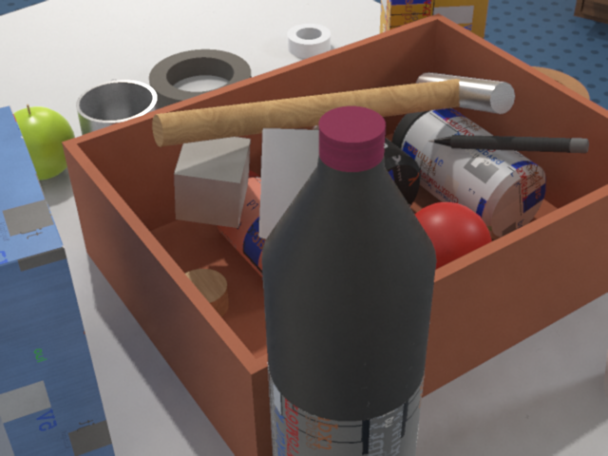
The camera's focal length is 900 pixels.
- I want to know how far the surface at (256, 261) is from the jar near (472, 171).
- 0.205m
- I want to know how far the hammer near (316, 105) is from the marker near (515, 143).
- 0.175m
- I want to know how far the surface at (369, 333) is from the cube near (212, 180).
- 0.308m
